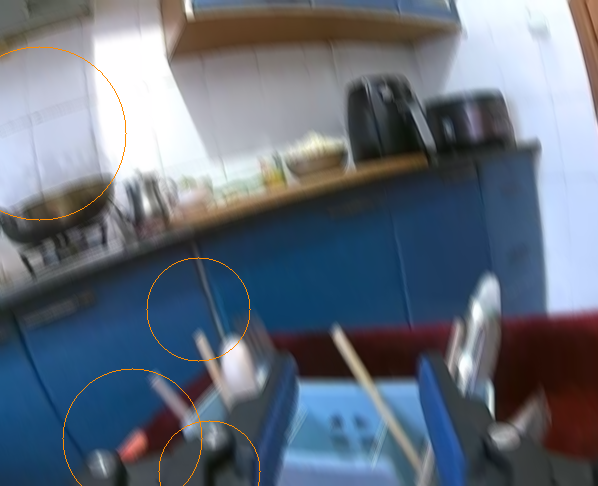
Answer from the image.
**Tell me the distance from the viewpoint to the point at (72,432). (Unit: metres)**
~0.588 m.

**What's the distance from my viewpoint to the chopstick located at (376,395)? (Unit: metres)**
~0.217 m.

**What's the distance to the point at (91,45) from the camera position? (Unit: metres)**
~0.991 m.

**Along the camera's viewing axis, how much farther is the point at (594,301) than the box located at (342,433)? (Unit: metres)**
~0.905 m.

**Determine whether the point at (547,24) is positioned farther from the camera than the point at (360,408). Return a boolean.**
True

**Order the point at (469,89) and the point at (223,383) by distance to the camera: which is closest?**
The point at (223,383).

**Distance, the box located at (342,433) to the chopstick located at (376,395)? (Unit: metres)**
~0.051 m.

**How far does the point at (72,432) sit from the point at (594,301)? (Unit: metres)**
~1.676 m.

